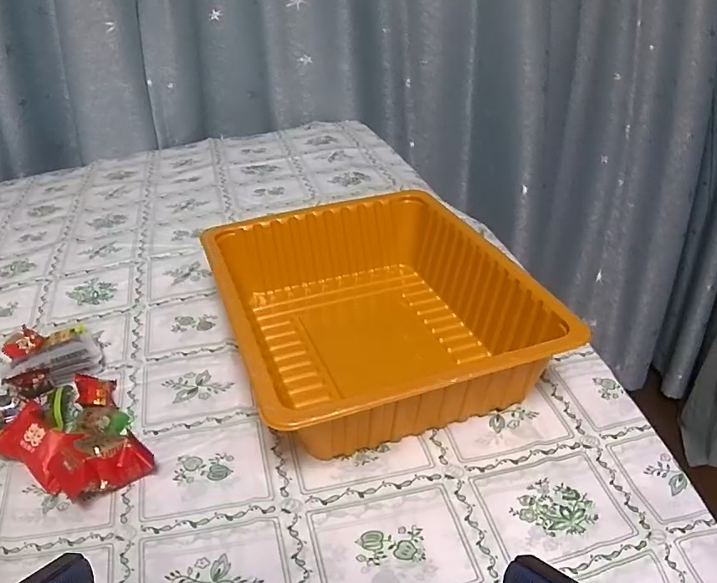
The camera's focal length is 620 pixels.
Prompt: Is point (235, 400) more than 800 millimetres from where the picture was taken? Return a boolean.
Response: False

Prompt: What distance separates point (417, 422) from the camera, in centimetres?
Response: Depth: 39.7 centimetres.

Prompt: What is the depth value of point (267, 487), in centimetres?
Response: It's roughly 37.4 centimetres from the lens.

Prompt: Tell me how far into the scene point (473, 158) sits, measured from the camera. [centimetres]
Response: Approximately 121.9 centimetres.

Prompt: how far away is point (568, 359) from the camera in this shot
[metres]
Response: Close to 0.477 metres.

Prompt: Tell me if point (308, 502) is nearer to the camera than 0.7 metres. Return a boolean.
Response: True

